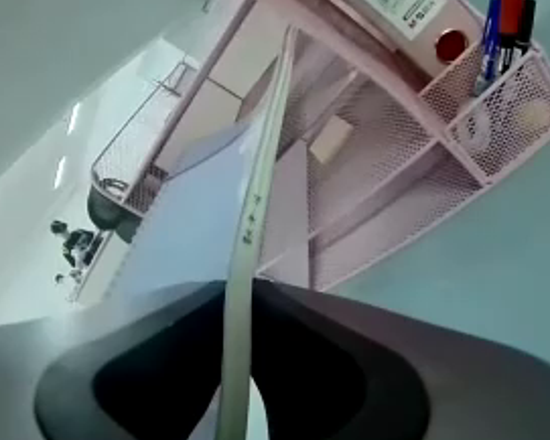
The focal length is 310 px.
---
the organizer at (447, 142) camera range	201mm
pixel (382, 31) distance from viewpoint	203mm
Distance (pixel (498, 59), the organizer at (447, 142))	70mm
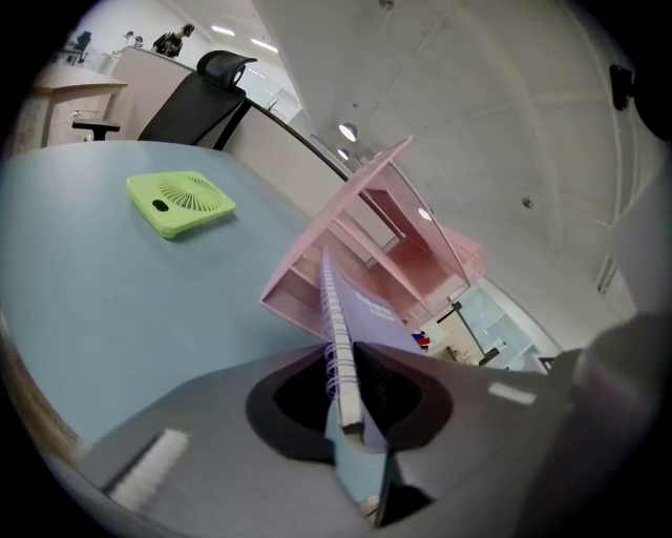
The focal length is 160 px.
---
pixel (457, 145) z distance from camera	2343mm
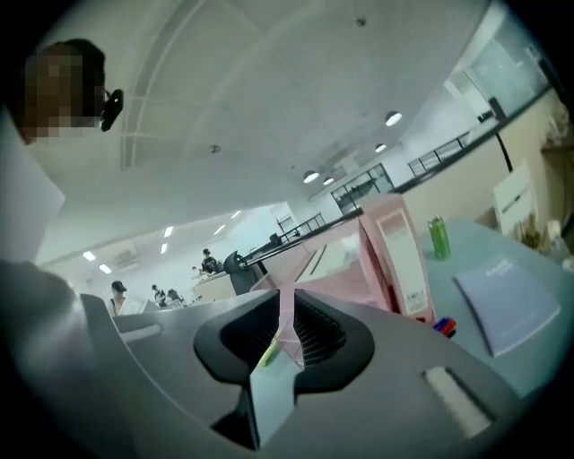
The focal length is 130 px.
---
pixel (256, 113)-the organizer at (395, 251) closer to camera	the organizer at (395, 251)
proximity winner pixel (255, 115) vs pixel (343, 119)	pixel (255, 115)
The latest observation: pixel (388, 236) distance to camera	173mm
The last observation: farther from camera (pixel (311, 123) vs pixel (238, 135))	pixel (311, 123)
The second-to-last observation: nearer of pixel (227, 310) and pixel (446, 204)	pixel (227, 310)
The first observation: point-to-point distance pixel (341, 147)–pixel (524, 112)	283mm
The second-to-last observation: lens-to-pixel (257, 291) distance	220mm
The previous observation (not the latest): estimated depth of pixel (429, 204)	4807mm
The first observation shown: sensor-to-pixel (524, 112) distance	183mm
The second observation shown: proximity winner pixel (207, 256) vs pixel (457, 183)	pixel (207, 256)
